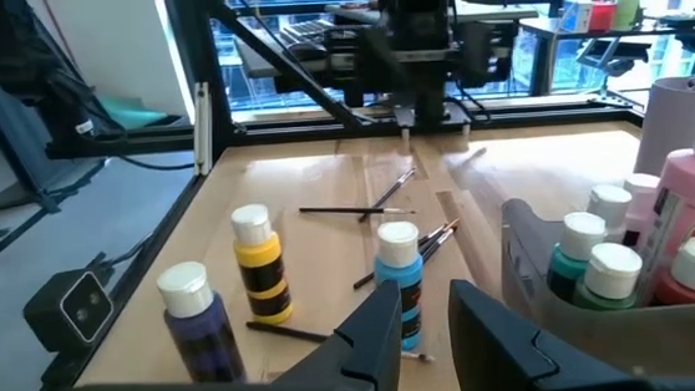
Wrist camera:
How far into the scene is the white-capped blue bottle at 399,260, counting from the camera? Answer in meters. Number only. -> 0.266
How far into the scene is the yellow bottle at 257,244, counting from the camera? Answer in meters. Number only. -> 0.295
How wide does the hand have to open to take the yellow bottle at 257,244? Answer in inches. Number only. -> 1.2
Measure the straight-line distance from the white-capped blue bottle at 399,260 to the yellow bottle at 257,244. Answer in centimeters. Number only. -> 10.8
